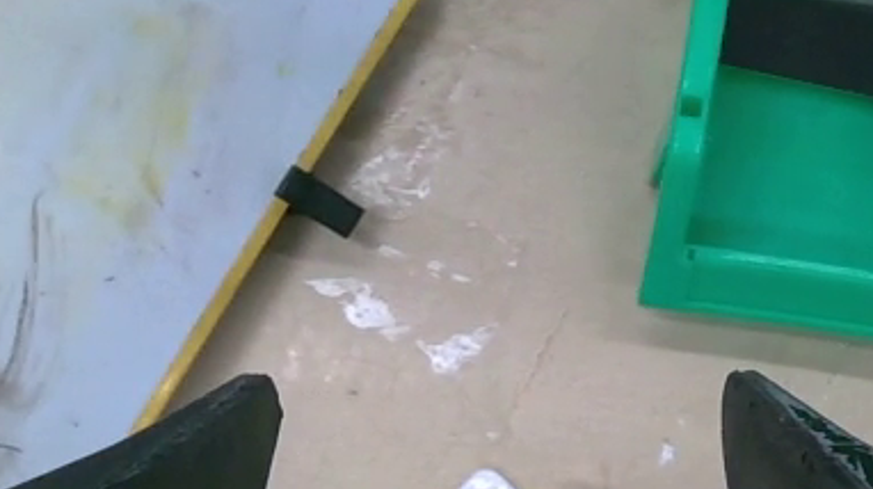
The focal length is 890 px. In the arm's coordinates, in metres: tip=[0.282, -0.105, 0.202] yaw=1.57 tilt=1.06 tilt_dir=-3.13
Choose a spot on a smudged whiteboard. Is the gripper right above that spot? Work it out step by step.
Smudged whiteboard: at (94, 5)
Spot straight below the gripper: (526, 423)
Gap right in the picture ≈ -0.138 m
Gap up in the picture ≈ 0.129 m
Picture right, in the arm's axes = (cos(yaw), sin(yaw)) = (cos(1.57), sin(1.57)) = (0.001, 1.000)
Picture up, in the arm's axes = (-sin(yaw), cos(yaw)) = (-1.000, 0.001)
Move = gap right · picture right + gap up · picture up = -0.138 · (0.001, 1.000) + 0.129 · (-1.000, 0.001) = (-0.129, -0.138) m
Goal = tip + move = (0.282, -0.105) + (-0.129, -0.138) = (0.153, -0.243) m
Length of the move = √((-0.129)² + (-0.138)²) = 0.189 m
Lined up (within 0.02 m)? 0.189 ≥ 0.02, so no
